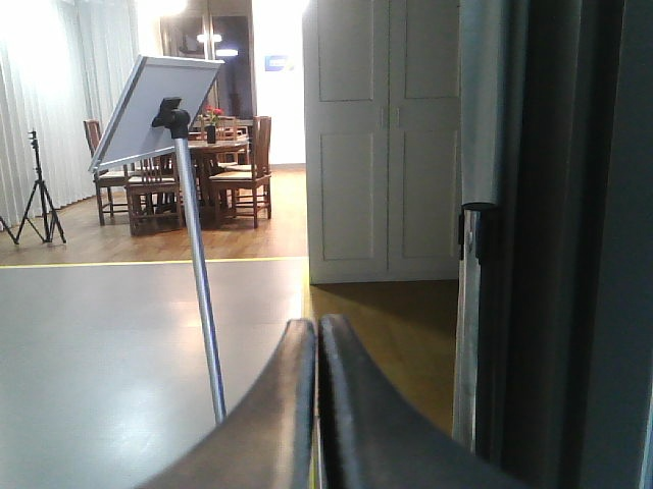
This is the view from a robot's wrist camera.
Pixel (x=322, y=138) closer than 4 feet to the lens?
No
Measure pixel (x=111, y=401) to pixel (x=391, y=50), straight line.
Roughly 6.9 feet
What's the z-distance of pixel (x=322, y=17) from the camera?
Roughly 8.6 feet
